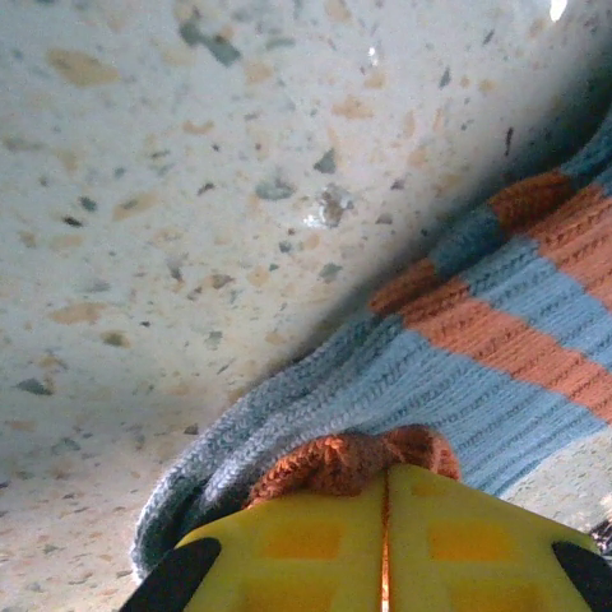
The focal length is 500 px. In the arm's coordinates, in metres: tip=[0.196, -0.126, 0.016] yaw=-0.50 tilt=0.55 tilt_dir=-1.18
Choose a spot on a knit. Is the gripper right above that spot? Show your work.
Knit: pixel (576, 293)
Going straight down, the gripper lands at: (362, 443)
Gap right in the picture ~ 0.034 m
Gap up in the picture ~ 0.036 m
Picture right, in the arm's axes = (cos(yaw), sin(yaw)) = (cos(-0.50), sin(-0.50)) = (0.878, -0.479)
Picture up, in the arm's axes = (-sin(yaw), cos(yaw)) = (0.479, 0.878)
Move = gap right * picture right + gap up * picture up = 0.034 * (0.878, -0.479) + 0.036 * (0.479, 0.878) = (0.047, 0.015) m
New position = tip + move = (0.196, -0.126) + (0.047, 0.015) = (0.243, -0.111) m
Length of the move = sqrt(0.047**2 + 0.015**2) = 0.049 m
Lined up (within 0.02 m)? 0.049 >= 0.02, so no
